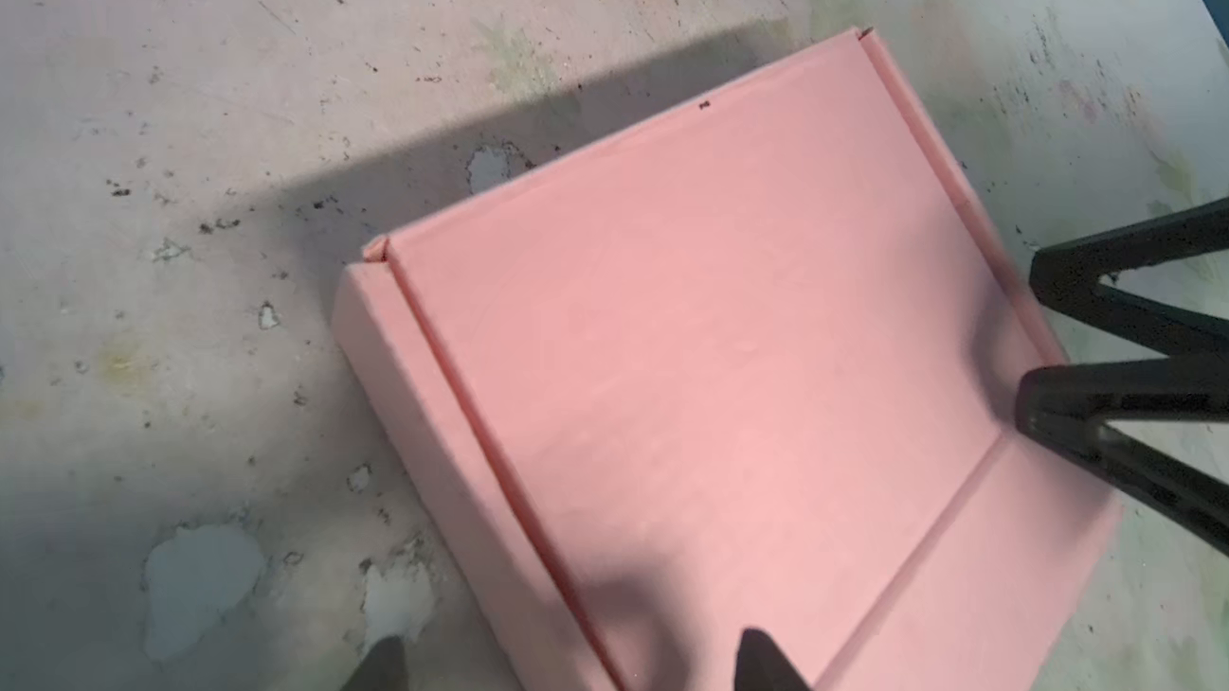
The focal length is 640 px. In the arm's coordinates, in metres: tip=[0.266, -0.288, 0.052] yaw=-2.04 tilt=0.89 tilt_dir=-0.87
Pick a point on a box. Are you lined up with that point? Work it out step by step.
Box: at (716, 362)
Where the gripper would land if lowered straight down: (560, 664)
Offset right in the image ≈ 0.034 m
Offset up in the image ≈ 0.046 m
Image right, in the arm's axes = (cos(yaw), sin(yaw)) = (cos(-2.04), sin(-2.04)) = (-0.452, -0.892)
Image up, in the arm's axes = (-sin(yaw), cos(yaw)) = (0.892, -0.452)
Move = offset right × image right + offset up × image up = 0.034 × (-0.452, -0.892) + 0.046 × (0.892, -0.452) = (0.026, -0.051) m
Target = tip + move = (0.266, -0.288) + (0.026, -0.051) = (0.292, -0.339) m
Distance to move = √(0.026² + (-0.051)²) = 0.057 m
Lined up (within 0.02 m)? 0.057 ≥ 0.02, so no
